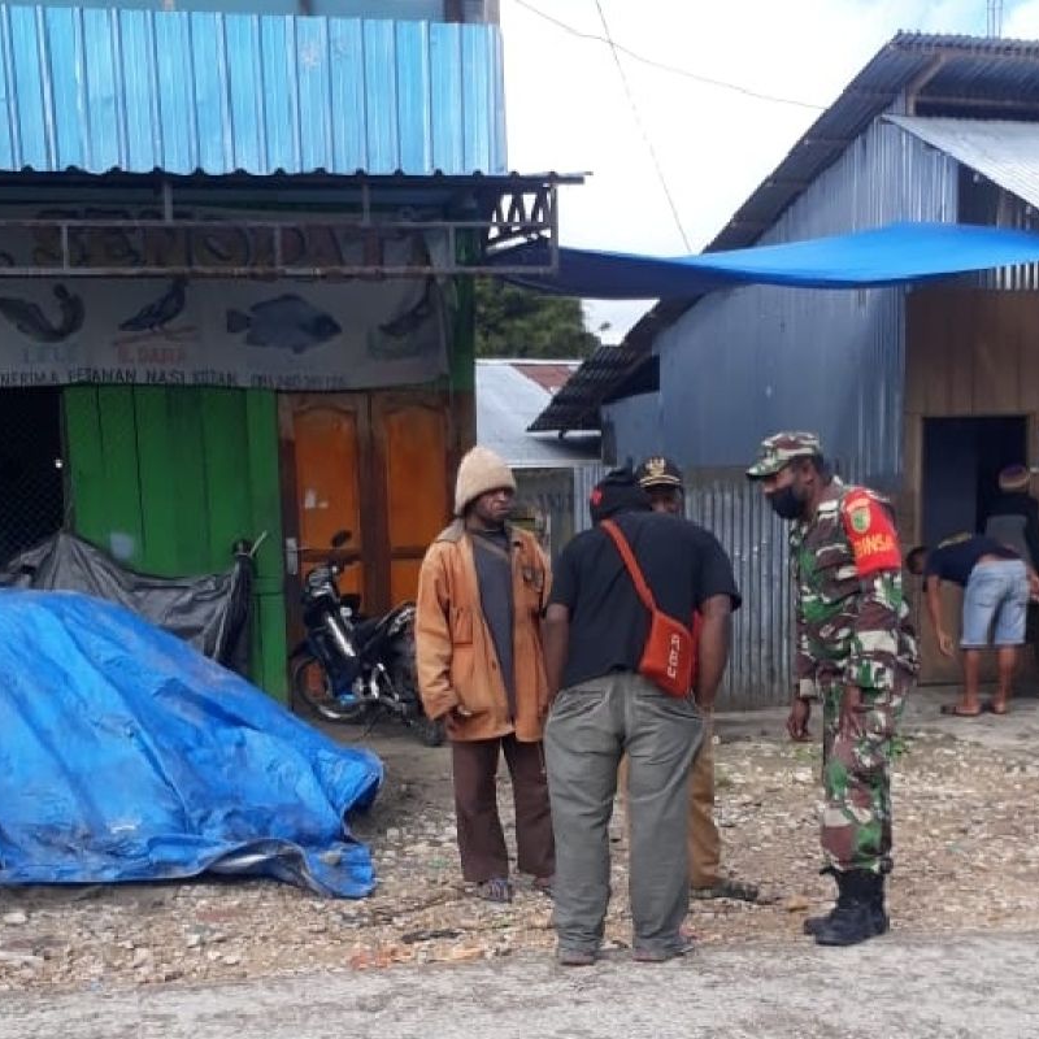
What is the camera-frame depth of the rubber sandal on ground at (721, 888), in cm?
484.0
